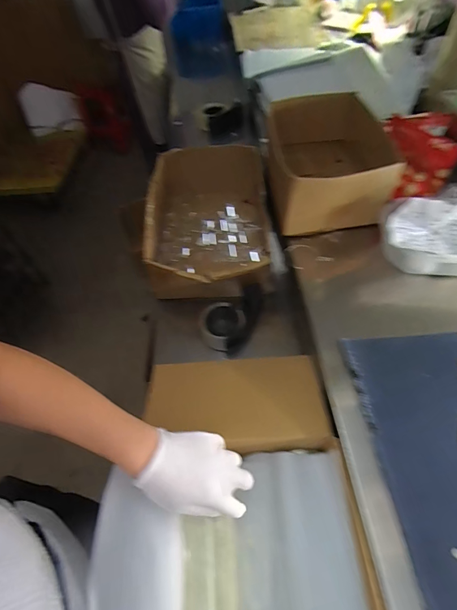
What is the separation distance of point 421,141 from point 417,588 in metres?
0.653

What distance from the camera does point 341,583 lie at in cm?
39.4

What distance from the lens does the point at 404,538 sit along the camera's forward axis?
36.6 cm

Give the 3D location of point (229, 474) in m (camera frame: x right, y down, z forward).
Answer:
(0.001, 0.202, 0.385)

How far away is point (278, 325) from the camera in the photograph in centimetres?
83.0

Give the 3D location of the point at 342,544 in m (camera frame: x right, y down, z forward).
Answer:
(0.146, 0.307, 0.414)

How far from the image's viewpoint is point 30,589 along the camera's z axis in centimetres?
20.6

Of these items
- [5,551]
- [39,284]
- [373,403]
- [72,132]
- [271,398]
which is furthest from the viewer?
[72,132]

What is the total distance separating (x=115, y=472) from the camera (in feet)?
1.252

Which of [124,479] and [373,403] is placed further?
[373,403]

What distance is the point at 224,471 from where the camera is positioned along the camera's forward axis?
0.382m

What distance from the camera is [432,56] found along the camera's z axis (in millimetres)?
895

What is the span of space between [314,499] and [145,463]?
253 millimetres

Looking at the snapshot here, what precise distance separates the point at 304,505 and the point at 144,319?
1432mm

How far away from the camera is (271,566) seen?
41.8 cm

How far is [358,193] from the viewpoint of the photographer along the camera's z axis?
1.871ft

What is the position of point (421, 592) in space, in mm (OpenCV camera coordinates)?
(201, 300, 338)

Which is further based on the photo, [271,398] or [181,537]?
[271,398]

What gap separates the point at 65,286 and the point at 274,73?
1494 millimetres

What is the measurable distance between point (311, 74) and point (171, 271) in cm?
90.0

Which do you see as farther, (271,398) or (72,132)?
(72,132)

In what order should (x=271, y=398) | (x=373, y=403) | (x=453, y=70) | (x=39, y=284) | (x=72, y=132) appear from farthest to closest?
(x=72, y=132) > (x=39, y=284) > (x=453, y=70) > (x=271, y=398) > (x=373, y=403)

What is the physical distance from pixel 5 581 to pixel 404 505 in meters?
0.396
